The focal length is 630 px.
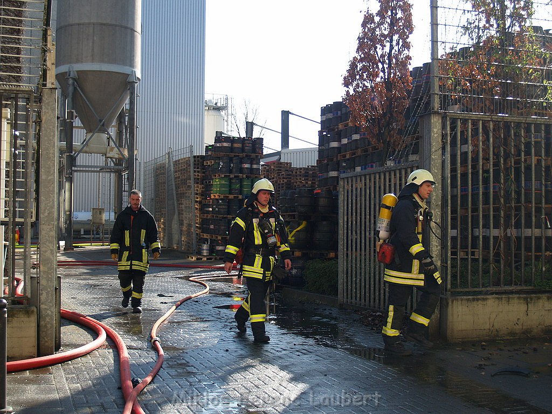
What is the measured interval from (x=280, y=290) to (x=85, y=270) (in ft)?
23.9

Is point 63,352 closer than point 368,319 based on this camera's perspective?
Yes

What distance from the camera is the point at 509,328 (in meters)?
7.72

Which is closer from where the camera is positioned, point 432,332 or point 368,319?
point 432,332

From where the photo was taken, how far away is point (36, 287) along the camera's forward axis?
6.23 metres

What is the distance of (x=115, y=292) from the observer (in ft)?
40.1

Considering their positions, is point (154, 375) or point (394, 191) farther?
point (394, 191)

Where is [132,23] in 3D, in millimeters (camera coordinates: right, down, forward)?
(-4788, -6117, 20938)

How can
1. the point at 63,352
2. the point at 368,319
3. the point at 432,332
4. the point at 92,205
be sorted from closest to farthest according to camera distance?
the point at 63,352 → the point at 432,332 → the point at 368,319 → the point at 92,205

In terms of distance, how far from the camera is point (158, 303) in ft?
35.7

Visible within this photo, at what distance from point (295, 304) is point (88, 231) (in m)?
29.8

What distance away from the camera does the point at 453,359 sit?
6.58 metres

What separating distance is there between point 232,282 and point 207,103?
139ft

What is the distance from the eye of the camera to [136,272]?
974cm

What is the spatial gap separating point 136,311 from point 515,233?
5799mm

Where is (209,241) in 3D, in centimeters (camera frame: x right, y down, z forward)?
(-232, 122, 2211)

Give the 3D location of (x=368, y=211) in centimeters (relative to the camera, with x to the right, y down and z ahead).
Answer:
(137, 7, 928)

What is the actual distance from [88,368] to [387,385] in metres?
2.78

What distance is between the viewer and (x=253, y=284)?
25.2ft

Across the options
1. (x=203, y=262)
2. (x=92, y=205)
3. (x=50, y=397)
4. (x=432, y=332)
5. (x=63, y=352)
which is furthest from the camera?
(x=92, y=205)

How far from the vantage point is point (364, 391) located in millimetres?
5312

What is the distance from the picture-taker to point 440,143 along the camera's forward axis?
764cm

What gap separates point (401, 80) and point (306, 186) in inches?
540
